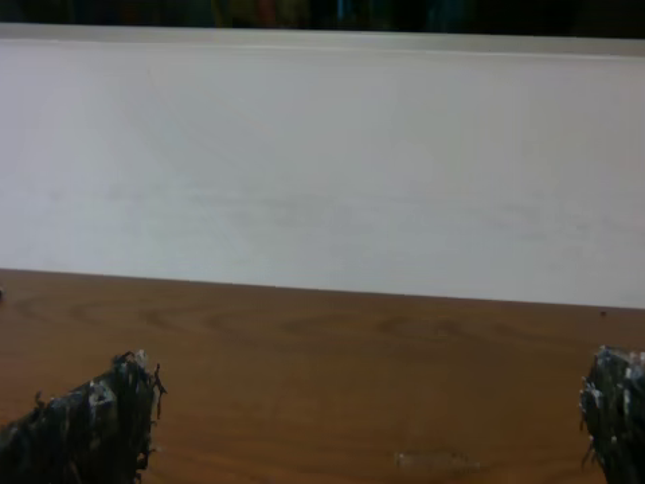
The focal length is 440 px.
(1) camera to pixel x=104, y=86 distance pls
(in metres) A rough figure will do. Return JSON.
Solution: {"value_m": 0.62}
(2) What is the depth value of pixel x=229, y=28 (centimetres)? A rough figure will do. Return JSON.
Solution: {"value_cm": 59}
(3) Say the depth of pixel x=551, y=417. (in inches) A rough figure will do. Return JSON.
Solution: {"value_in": 18}
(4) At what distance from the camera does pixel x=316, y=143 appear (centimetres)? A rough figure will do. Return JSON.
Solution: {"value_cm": 61}
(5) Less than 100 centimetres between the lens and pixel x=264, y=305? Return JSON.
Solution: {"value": true}
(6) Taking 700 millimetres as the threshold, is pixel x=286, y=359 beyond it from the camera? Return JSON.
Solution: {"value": false}
